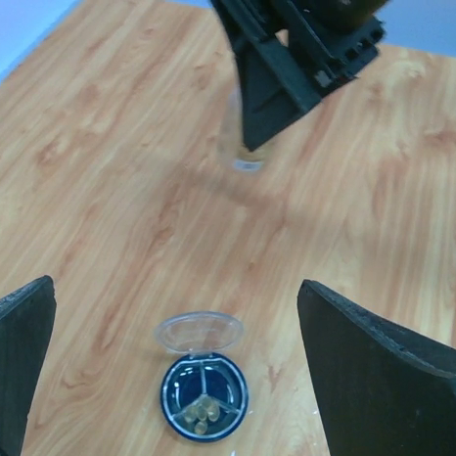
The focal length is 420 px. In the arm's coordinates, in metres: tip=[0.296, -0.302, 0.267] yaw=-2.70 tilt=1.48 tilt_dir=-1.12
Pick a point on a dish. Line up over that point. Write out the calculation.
Dish: at (205, 396)
Going straight down, the gripper lands at: (211, 420)
Offset right in the picture ≈ -0.004 m
Offset up in the picture ≈ 0.019 m
Picture right, in the arm's axes = (cos(yaw), sin(yaw)) = (cos(-2.70), sin(-2.70)) = (-0.904, -0.427)
Picture up, in the arm's axes = (-sin(yaw), cos(yaw)) = (0.427, -0.904)
Move = offset right × picture right + offset up × picture up = -0.004 × (-0.904, -0.427) + 0.019 × (0.427, -0.904) = (0.012, -0.015) m
Goal = tip + move = (0.296, -0.302) + (0.012, -0.015) = (0.308, -0.317) m
Distance to move = √(0.012² + (-0.015)²) = 0.019 m
Lined up before the move (within 0.02 m)? 0.019 < 0.02, so yes
